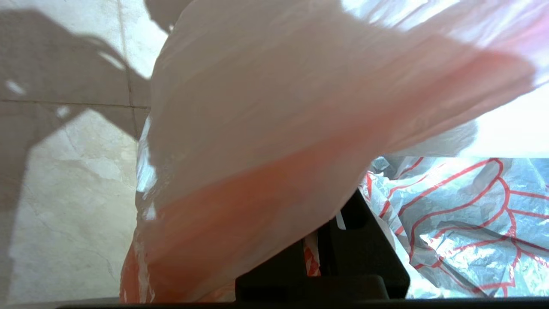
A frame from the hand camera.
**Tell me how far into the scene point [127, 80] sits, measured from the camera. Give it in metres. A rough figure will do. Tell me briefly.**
The range from the camera to point [127, 80] is 0.34 metres.

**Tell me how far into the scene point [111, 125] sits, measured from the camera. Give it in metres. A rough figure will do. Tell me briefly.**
The range from the camera to point [111, 125] is 0.36 metres.

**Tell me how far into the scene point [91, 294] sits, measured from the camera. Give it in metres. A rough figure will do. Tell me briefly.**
The range from the camera to point [91, 294] is 0.49 metres.

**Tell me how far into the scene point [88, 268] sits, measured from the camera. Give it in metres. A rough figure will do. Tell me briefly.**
The range from the camera to point [88, 268] is 0.46 metres.

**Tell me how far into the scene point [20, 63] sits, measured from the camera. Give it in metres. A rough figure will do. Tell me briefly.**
The range from the camera to point [20, 63] is 0.32 metres.

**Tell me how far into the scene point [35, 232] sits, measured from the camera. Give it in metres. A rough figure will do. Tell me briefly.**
The range from the camera to point [35, 232] is 0.42 metres.

